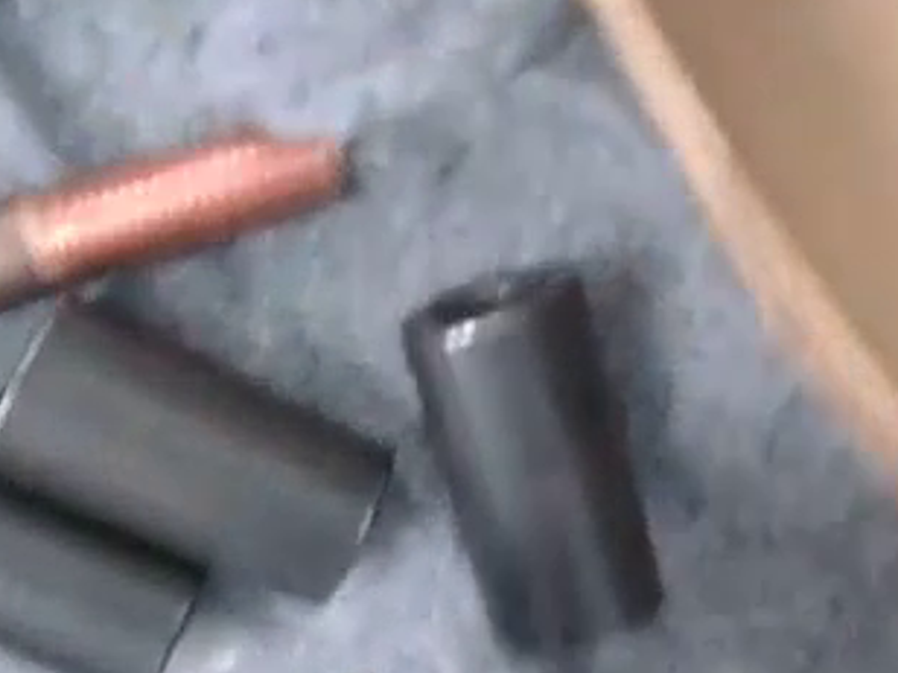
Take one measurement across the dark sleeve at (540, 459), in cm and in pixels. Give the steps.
True span ≈ 1.8 cm
Endpoints: (449, 488), (625, 434)
Apparent span = sqrt((625 - 449)^2 + (488 - 434)^2) = 184 px
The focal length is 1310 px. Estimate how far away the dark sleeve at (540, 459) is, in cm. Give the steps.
Distance from the camera = focal length * true span / apparent span = 1310 * 1.8 / 184 = 12.8 cm
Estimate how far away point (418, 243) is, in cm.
13.0
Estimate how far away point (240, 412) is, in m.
0.122
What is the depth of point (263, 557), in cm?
12.2
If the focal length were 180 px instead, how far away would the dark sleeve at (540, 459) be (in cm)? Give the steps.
Distance from the camera = focal length * true span / apparent span = 180 * 1.8 / 184 = 1.8 cm
